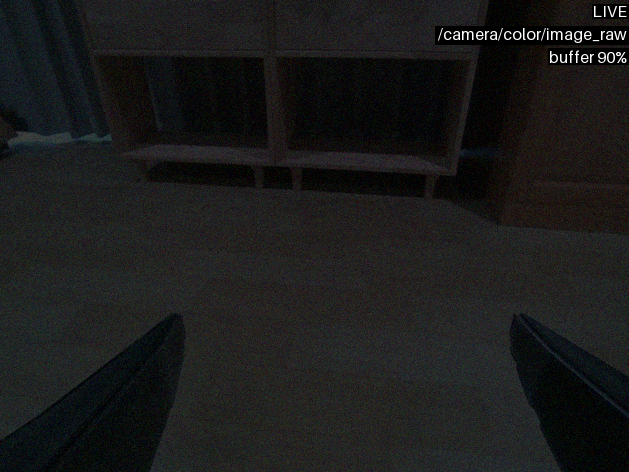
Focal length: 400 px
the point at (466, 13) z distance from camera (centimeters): 104
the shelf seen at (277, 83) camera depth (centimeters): 122
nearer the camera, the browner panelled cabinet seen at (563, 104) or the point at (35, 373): point at (35, 373)
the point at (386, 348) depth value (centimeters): 78
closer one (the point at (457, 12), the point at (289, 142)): point at (457, 12)
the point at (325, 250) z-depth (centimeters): 105
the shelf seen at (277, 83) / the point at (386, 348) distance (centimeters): 86
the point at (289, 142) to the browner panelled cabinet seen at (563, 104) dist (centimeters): 88
